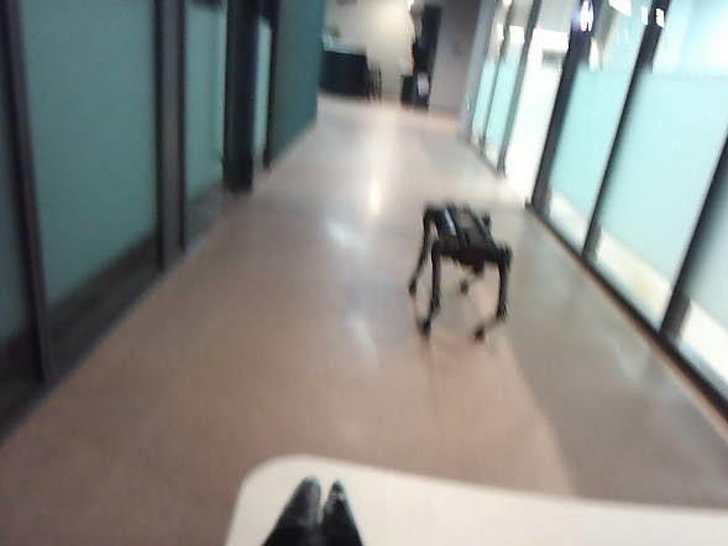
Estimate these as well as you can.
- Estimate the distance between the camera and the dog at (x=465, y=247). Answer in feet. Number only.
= 7.3
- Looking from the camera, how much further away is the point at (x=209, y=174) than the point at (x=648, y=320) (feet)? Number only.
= 2.5
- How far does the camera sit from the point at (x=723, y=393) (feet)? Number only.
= 7.0
